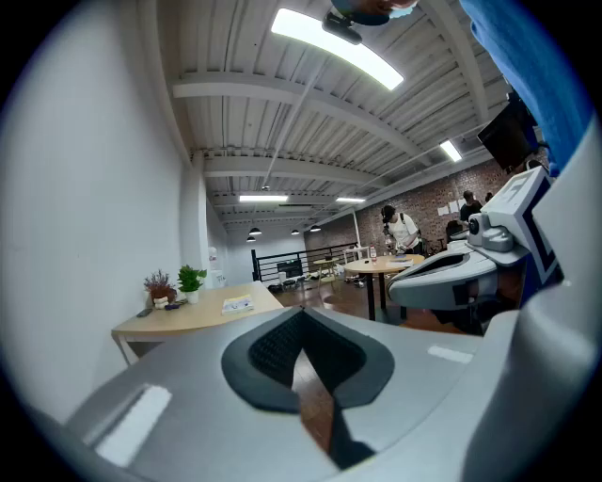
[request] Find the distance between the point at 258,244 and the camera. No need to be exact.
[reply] 19 feet
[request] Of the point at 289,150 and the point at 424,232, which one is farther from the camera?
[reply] the point at 424,232
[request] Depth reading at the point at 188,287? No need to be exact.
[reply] 3 feet
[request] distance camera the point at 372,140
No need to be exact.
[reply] 8 feet
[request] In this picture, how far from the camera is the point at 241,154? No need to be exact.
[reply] 8 feet
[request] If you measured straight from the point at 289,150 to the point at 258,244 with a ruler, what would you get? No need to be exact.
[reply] 13 feet
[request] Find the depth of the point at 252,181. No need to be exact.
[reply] 12 feet
